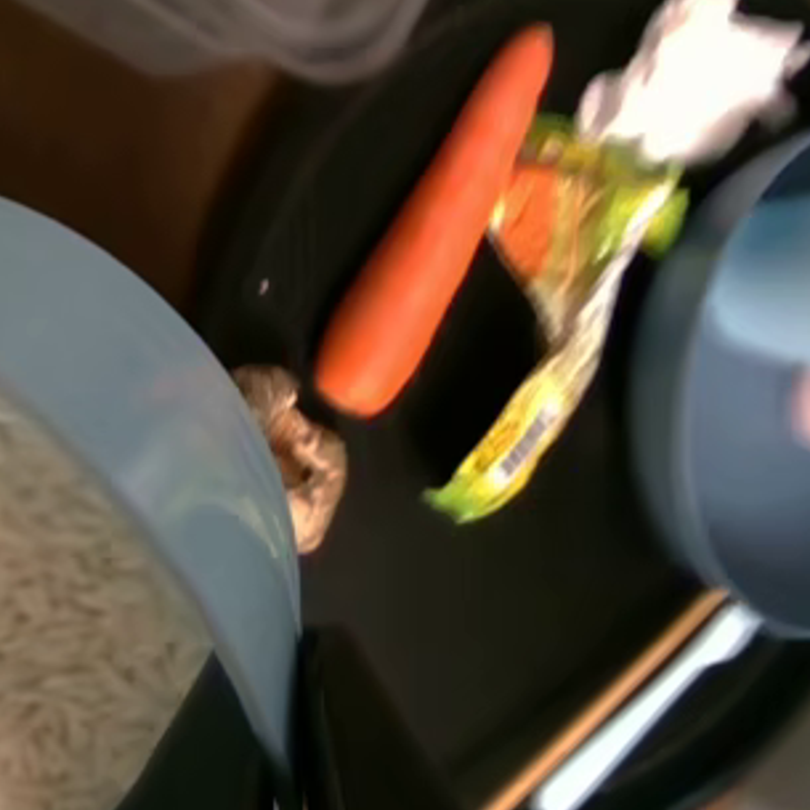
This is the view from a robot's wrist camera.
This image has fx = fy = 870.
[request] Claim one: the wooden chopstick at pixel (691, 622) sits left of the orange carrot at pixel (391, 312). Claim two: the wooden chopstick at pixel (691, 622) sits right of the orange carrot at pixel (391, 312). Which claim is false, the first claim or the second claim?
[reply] the first claim
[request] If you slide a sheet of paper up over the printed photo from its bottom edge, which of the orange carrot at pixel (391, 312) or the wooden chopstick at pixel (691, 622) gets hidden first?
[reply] the wooden chopstick
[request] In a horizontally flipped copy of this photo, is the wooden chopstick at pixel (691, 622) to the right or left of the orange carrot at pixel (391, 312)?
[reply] left
